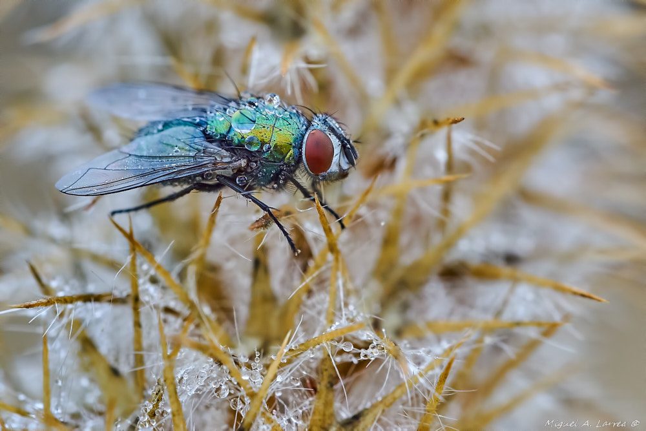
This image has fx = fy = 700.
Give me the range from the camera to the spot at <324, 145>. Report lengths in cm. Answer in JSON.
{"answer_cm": 2}
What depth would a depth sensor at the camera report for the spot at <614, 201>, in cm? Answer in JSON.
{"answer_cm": 3}
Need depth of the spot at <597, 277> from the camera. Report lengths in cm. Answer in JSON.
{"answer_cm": 3}
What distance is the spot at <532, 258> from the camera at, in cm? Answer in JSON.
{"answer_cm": 3}
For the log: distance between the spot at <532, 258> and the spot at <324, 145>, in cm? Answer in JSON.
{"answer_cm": 1}
